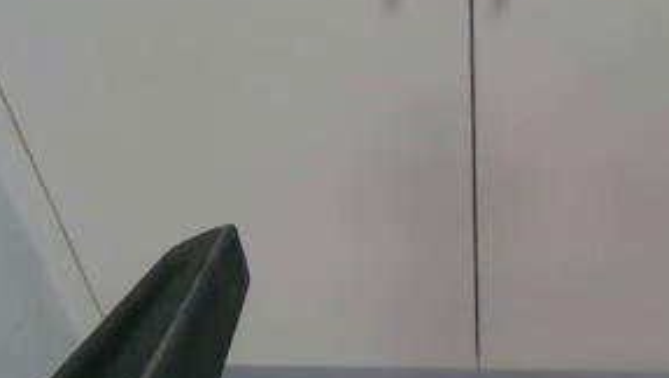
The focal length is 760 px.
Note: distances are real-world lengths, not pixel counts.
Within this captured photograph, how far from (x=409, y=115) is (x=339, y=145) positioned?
0.07 m

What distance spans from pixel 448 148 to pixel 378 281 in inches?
7.05

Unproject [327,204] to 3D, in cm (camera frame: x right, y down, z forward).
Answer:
(-0.3, 1.5, 74.6)

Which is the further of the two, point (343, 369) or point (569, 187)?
point (343, 369)

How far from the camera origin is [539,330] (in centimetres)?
80.6

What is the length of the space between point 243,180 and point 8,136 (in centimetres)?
20.9

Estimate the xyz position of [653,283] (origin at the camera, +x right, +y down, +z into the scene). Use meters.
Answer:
(0.332, 0.096, 0.742)

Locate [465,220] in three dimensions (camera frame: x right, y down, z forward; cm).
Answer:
(12.9, 3.0, 73.4)

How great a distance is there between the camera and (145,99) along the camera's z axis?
27.90 inches

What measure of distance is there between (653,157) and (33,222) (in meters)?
0.60

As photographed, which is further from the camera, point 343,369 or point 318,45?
point 343,369

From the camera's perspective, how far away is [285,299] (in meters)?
0.82

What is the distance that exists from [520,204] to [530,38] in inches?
6.57

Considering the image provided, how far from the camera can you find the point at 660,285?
0.74 m

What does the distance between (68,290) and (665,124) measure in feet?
2.05

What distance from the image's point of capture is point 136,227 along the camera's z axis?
79.3 cm

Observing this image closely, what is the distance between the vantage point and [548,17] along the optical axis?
0.61m

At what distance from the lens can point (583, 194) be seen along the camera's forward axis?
2.279 ft

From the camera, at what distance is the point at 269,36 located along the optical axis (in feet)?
2.16

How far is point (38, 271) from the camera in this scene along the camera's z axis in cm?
82.3

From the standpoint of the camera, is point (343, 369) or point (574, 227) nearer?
point (574, 227)
